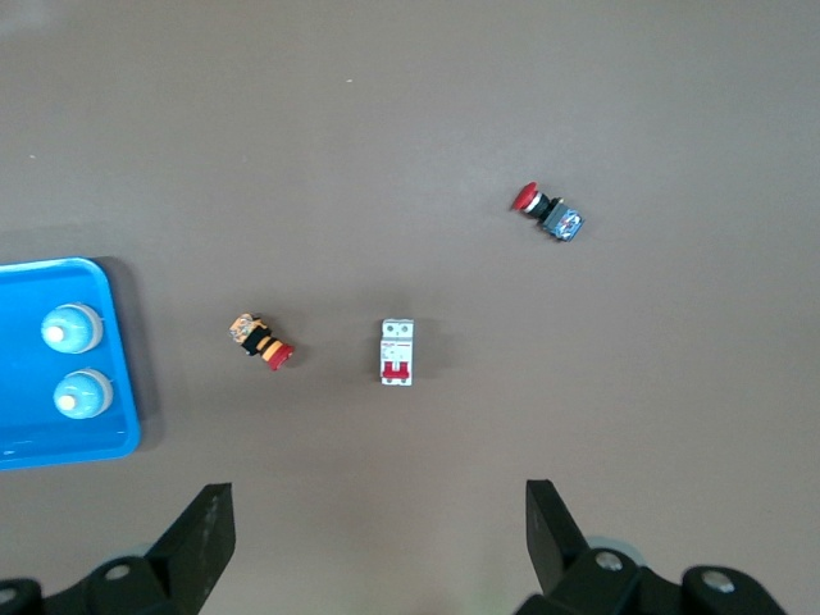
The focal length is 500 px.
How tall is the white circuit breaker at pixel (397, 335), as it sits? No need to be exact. 7 cm
